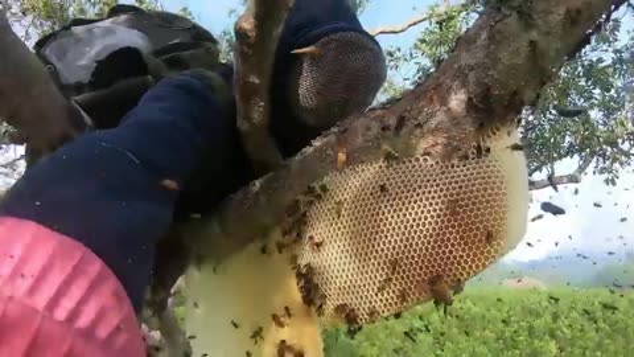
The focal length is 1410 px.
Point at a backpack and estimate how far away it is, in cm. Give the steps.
Location: (123, 57)
Opposite edges: (50, 73), (214, 39)
Size in the image = √((214 − 50)² + (73 − 39)²) = 167 px
Real size ≈ 35.0 cm
Distance from the camera = focal length × real size ÷ size in the image = 1410 × 35.0 ÷ 167 = 295.5 cm
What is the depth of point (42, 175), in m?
2.157
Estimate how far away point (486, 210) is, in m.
2.466
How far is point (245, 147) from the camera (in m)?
2.681
